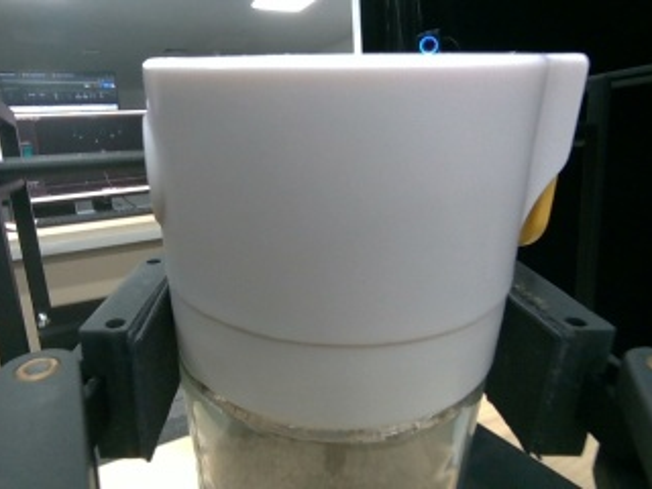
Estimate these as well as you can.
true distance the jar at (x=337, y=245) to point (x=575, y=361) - 4.5 centimetres
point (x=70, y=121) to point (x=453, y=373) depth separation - 140.9 centimetres
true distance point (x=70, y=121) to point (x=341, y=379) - 173.7 centimetres
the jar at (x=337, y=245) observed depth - 5.5 centimetres
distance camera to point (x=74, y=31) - 330.0 centimetres
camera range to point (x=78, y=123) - 149.1 centimetres
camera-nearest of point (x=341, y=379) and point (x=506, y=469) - point (x=341, y=379)
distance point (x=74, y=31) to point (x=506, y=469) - 407.3 centimetres
